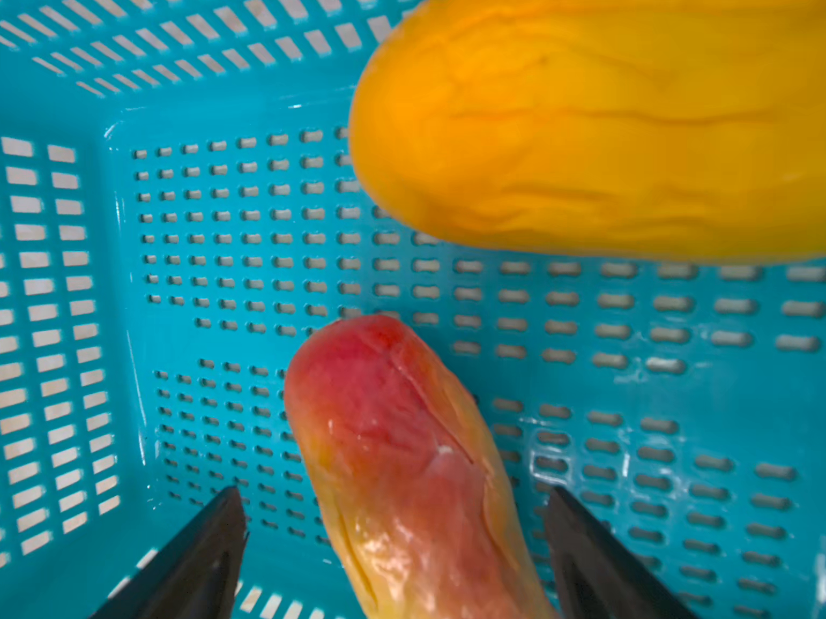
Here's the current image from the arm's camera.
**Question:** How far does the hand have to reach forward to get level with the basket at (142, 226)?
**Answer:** 10.4 centimetres

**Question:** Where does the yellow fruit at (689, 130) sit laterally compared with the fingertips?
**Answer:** right: 4.6 centimetres

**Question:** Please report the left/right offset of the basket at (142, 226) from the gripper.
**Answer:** left: 12.3 centimetres

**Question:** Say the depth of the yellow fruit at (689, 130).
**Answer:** 5.7 centimetres

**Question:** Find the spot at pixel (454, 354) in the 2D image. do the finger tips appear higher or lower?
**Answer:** lower

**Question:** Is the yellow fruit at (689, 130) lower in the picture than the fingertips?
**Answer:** no

